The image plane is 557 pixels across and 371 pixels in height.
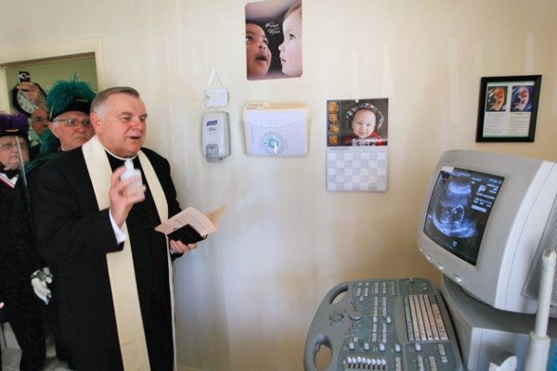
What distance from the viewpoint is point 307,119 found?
154 centimetres

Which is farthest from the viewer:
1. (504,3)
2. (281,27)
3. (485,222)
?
(281,27)

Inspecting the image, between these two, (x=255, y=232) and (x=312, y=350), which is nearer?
(x=312, y=350)

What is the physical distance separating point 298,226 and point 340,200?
251 mm

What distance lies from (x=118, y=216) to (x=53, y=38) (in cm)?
152

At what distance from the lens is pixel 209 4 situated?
1649mm

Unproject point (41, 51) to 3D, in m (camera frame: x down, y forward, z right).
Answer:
(-0.82, 2.01, -1.44)

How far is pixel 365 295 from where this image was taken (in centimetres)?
106

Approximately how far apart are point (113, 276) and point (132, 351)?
339 millimetres

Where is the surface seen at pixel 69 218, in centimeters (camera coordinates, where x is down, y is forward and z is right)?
(12, 124, -79)

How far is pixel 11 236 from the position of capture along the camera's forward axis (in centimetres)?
181

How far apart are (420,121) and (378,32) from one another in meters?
0.42

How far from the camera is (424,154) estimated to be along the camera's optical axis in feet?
4.72

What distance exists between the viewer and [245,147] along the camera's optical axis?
1.69 meters

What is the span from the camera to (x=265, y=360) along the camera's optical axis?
5.98 ft

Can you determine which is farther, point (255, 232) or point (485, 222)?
point (255, 232)

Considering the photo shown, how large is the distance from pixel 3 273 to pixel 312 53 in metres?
2.08

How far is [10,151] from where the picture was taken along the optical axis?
1879 millimetres

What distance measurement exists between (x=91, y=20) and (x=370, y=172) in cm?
177

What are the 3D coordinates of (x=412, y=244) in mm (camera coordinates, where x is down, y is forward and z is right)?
(270, 1510, 614)

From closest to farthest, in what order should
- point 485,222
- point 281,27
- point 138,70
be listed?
point 485,222
point 281,27
point 138,70

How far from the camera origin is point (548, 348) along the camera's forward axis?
66 centimetres
